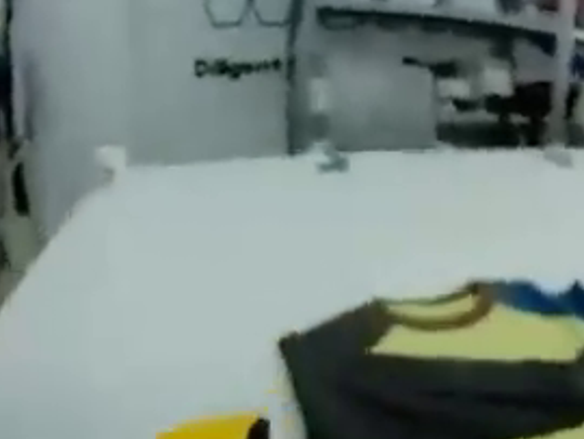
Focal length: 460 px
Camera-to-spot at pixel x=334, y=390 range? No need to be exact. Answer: Maybe 14 inches.
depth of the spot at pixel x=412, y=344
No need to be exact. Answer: That's 16 inches.
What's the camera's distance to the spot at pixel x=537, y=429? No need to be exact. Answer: It's roughly 11 inches from the lens.
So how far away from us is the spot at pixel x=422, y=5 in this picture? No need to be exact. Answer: Roughly 83 inches.
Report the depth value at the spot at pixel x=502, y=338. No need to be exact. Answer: Around 15 inches.
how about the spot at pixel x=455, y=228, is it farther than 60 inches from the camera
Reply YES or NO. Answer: NO
